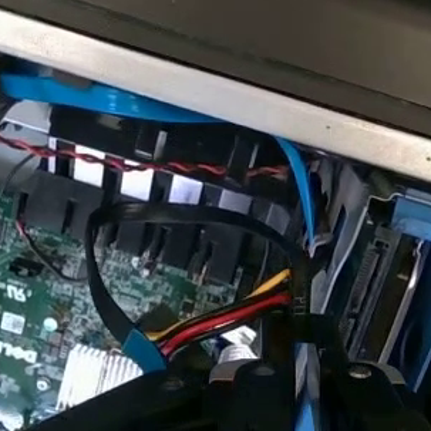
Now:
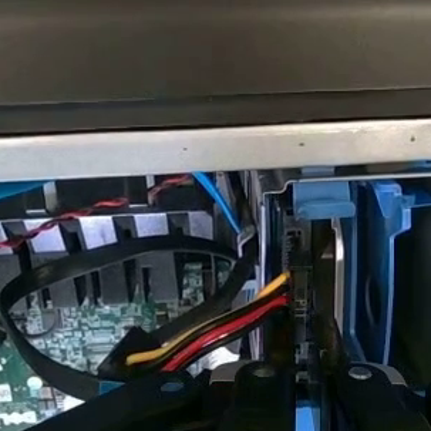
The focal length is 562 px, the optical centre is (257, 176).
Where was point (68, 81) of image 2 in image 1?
[256, 36]
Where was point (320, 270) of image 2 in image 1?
[391, 289]
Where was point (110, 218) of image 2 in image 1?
[201, 184]
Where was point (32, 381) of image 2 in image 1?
[48, 322]
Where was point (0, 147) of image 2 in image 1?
[175, 71]
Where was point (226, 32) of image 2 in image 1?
[402, 40]
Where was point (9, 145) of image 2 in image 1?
[183, 73]
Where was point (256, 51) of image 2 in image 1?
[421, 65]
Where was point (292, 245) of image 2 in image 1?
[375, 255]
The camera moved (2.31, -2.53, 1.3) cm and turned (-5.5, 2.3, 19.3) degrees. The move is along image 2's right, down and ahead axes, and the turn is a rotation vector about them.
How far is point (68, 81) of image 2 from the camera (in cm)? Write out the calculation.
Same point in image 1: (256, 36)
Lens distortion: small
With the camera's turn undone = (256, 36) rotated by (5.5, -2.3, -19.3) degrees = (177, -10)
Shift in x = 177 − 68 = 109 px
Pixels from centre = 177 − 257 = -80 px
Depth = (focal length × move right − pixels from centre × move ahead) / shift = (562 × 2.31 − (-80) × 1.3) / 109 = (1298.22 − (-104)) / 109 = 1402.22 / 109 = 12.9 cm
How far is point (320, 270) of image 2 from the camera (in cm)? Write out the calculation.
Same point in image 1: (391, 289)
Lens distortion: small
With the camera's turn undone = (391, 289) rotated by (5.5, -2.3, -19.3) degrees = (387, 188)
Shift in y = 188 − 270 = -82 px
Pixels from centre = 188 − 176 = 12 px
Depth = (focal length × move down − pixels from centre × move ahead) / shift = (562 × (-2.53) − 12 × 1.3) / (-82) = (-1421.86 − 15.6) / (-82) = -1437.46 / (-82) = 17.5 cm
